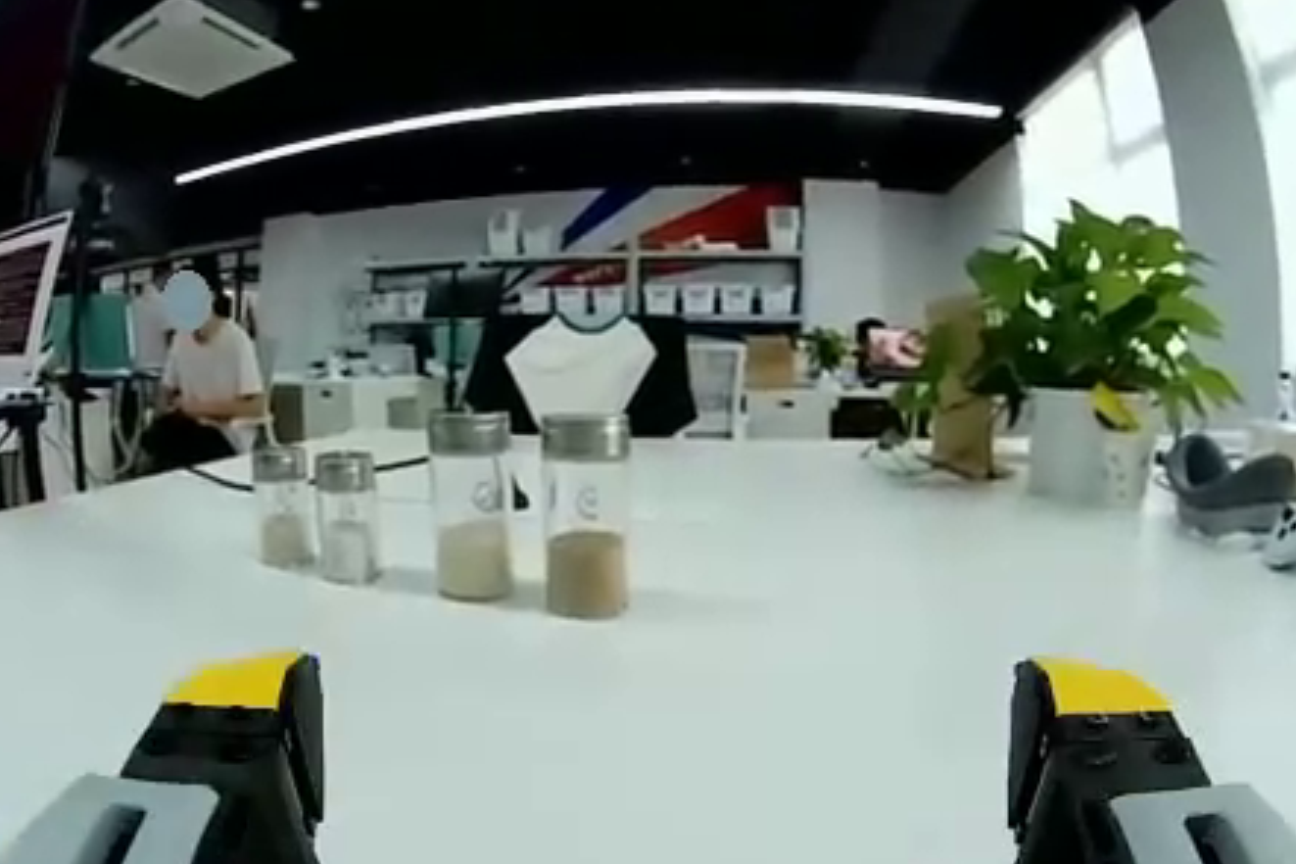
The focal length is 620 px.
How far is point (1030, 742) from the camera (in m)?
0.082
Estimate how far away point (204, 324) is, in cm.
190.8
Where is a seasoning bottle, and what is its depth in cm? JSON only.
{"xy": [586, 448], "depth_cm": 35.3}
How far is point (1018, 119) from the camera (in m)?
3.457
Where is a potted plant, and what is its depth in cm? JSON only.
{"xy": [1094, 315], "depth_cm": 56.8}
